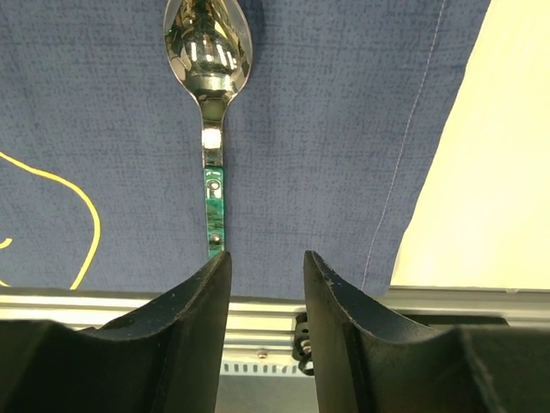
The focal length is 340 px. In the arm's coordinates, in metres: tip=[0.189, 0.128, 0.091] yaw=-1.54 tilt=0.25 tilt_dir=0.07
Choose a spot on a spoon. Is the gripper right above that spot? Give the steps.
Spoon: pixel (209, 52)
Where the gripper would land: (269, 169)
Gap right in the image ~ -0.028 m
Gap up in the image ~ 0.073 m
Image right, in the arm's axes = (cos(yaw), sin(yaw)) = (cos(-1.54), sin(-1.54)) = (0.031, -1.000)
Image up, in the arm's axes = (-sin(yaw), cos(yaw)) = (1.000, 0.031)
Move = gap right * image right + gap up * image up = -0.028 * (0.031, -1.000) + 0.073 * (1.000, 0.031) = (0.072, 0.030) m
New position = tip + move = (0.189, 0.128) + (0.072, 0.030) = (0.261, 0.158) m
Length of the move = sqrt(0.072**2 + 0.030**2) = 0.078 m
Lined up (within 0.02 m)? 0.078 >= 0.02, so no
